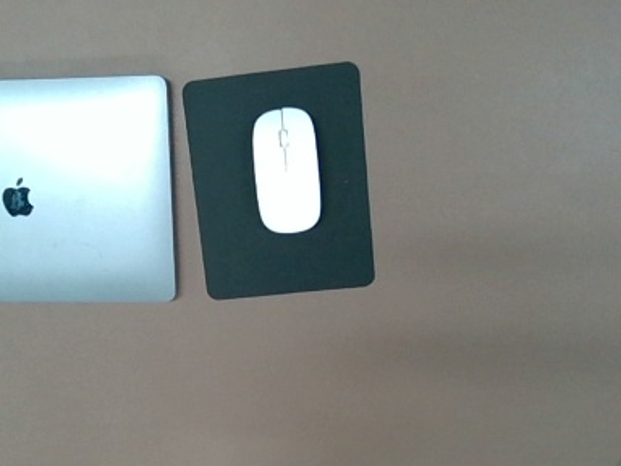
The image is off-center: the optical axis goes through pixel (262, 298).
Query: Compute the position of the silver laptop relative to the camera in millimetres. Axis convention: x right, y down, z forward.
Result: -238, -104, 602
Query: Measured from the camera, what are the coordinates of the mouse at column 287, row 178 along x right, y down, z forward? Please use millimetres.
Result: 23, -110, 578
